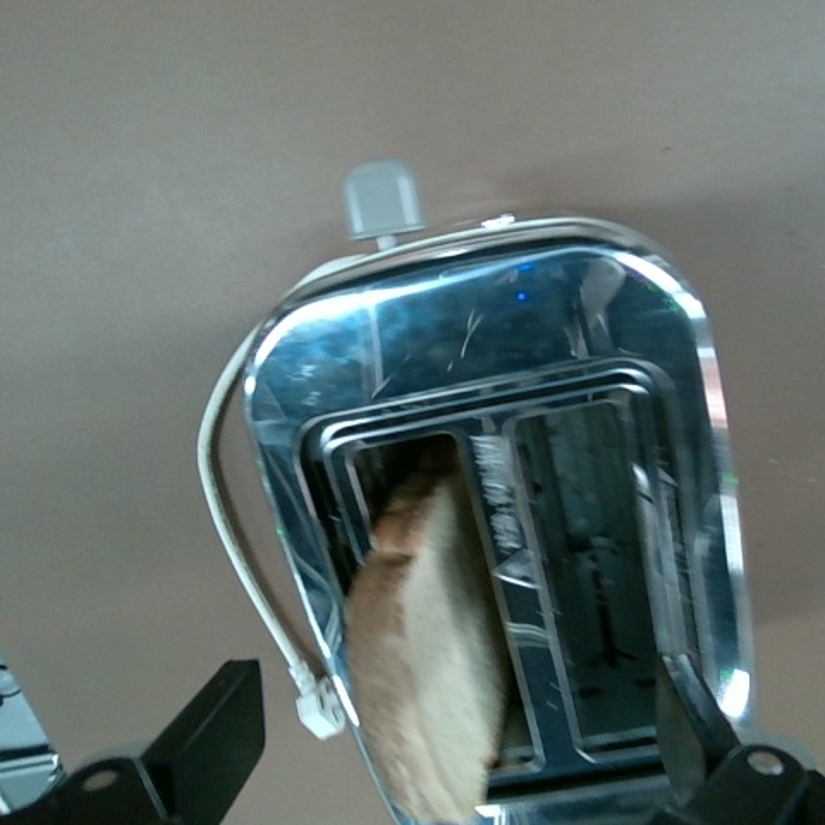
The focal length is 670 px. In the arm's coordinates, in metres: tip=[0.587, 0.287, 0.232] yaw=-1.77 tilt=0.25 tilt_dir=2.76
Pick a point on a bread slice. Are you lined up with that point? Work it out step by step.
Bread slice: pixel (430, 662)
Spot straight below the gripper: (481, 551)
Error right in the image ≈ -0.014 m
Error up in the image ≈ -0.021 m
Image right, in the arm's axes = (cos(yaw), sin(yaw)) = (cos(-1.77), sin(-1.77)) = (-0.198, -0.980)
Image up, in the arm's axes = (-sin(yaw), cos(yaw)) = (0.980, -0.198)
Move = error right × image right + error up × image up = -0.014 × (-0.198, -0.980) + (-0.021) × (0.980, -0.198) = (-0.018, 0.018) m
Target = tip + move = (0.587, 0.287) + (-0.018, 0.018) = (0.569, 0.305) m
Distance to move = √((-0.018)² + 0.018²) = 0.025 m
Lined up (within 0.02 m)? 0.025 ≥ 0.02, so no
